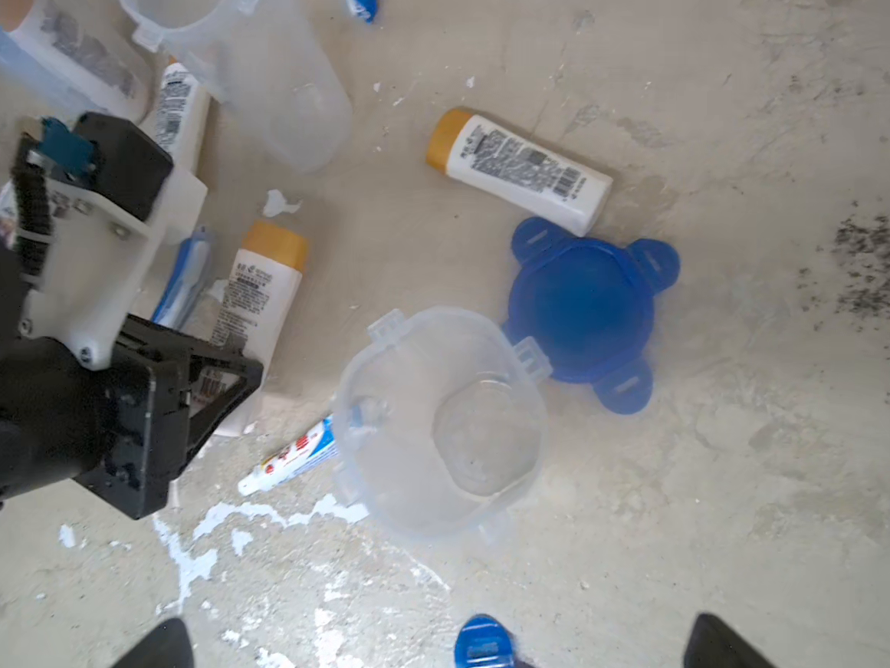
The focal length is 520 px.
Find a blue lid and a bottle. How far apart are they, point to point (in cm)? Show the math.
Blue lid: at (583, 288), depth ~ 32.0 cm
Bottle: at (475, 151), depth ~ 33.3 cm
Gap in the image plane ~ 10.6 cm
Depth gap = 33.3 - 32.0 = 1.3 cm
Distance = sqrt(gap in the image plane**2 + depth gap**2) = sqrt(10.6**2 + 1.3**2) = 10.7 cm
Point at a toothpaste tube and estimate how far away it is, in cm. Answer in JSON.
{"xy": [312, 448], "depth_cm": 33.0}
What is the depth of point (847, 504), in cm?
27.6
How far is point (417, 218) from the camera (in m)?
0.361
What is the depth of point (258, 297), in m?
0.332
